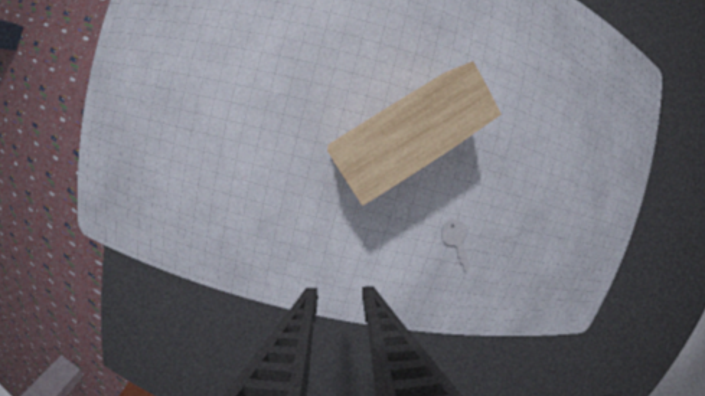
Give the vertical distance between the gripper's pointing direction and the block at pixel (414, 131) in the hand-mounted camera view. Up by 7.3 centimetres.
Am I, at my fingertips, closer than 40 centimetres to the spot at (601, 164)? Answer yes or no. Yes.
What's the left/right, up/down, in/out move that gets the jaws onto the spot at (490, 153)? Right by 12.3 centimetres, up by 5.6 centimetres and forward by 9.9 centimetres.
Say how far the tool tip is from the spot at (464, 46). 19.8 centimetres.
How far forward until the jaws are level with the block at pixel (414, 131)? 4.8 centimetres.
